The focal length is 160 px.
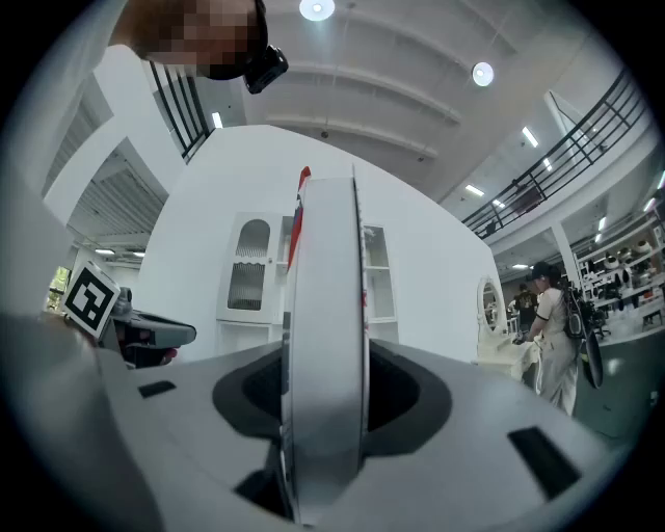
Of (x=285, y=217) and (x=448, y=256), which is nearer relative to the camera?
(x=285, y=217)

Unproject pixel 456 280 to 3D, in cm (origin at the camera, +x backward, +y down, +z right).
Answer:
(-133.2, 16.0, 125.2)

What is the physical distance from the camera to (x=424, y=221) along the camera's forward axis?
1.506m

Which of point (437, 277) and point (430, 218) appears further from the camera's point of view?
point (430, 218)

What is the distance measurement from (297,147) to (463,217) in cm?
614.7

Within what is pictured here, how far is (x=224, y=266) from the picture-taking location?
2.479ft

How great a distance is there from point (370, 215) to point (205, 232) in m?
1.380

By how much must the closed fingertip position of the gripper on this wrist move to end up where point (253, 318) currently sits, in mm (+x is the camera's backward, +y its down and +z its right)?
(-596, 215, -381)

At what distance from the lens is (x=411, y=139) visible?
3.949 metres

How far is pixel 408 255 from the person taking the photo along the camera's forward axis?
129.6 cm

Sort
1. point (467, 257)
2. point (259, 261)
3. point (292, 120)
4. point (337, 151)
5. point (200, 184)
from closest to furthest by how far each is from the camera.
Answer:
point (259, 261) → point (200, 184) → point (467, 257) → point (337, 151) → point (292, 120)

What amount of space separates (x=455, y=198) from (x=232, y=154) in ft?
20.498

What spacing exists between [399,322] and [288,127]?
525.1cm

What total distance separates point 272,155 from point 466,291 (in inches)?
97.84

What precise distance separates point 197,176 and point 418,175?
5.995 metres

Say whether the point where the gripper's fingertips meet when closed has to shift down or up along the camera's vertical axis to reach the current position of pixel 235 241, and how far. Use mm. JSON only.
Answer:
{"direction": "up", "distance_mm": 182}

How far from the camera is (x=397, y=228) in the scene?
137.9cm

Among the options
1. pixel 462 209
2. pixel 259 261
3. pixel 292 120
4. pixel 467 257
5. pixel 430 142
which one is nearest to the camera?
pixel 259 261

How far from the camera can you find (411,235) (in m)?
1.389

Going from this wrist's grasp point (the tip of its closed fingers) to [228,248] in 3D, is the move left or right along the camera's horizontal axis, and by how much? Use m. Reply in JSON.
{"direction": "left", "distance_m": 0.579}

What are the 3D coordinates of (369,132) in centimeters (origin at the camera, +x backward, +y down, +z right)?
(-372.5, -383.9, 109.0)

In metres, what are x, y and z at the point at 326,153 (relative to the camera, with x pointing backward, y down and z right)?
(-1.608, -1.292, -0.060)

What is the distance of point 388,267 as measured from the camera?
94.8cm

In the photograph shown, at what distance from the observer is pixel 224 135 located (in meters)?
1.471

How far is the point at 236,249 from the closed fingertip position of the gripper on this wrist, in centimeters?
87.9

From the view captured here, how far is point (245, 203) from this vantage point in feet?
3.804
